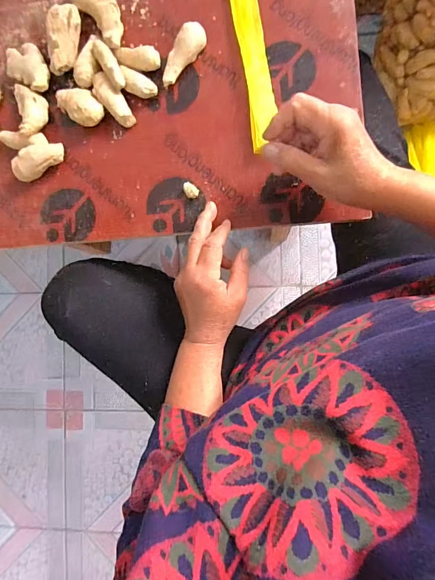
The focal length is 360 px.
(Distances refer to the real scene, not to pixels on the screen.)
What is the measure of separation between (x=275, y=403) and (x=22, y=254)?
0.925 m

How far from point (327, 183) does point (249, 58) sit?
203 millimetres

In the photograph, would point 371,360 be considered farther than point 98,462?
No

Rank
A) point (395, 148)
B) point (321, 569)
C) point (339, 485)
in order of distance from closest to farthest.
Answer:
point (321, 569) → point (339, 485) → point (395, 148)

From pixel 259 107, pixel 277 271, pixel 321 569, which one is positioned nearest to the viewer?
pixel 321 569

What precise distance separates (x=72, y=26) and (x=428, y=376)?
0.516 m

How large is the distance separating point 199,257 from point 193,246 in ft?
0.048

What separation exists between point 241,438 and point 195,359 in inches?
6.97

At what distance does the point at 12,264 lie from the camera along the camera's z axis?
95.0 centimetres

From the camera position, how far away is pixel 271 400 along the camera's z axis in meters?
0.224

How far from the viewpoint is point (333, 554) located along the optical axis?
0.570 ft

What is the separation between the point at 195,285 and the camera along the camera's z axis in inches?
14.87

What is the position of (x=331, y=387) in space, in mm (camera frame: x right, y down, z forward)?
(67, 57, 209)

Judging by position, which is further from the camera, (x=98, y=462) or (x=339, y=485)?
(x=98, y=462)

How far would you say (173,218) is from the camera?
421 millimetres

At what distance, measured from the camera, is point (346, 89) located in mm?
405

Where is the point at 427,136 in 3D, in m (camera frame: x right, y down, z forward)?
(0.484, -0.354, 0.822)

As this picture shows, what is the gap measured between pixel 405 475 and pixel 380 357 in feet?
0.200

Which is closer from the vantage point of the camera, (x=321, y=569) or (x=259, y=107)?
(x=321, y=569)

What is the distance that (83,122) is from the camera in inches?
16.56

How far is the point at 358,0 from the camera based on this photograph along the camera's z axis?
33.62 inches

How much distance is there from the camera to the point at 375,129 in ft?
1.642

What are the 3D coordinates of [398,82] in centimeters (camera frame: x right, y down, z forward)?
(38.2, -43.7, 75.1)
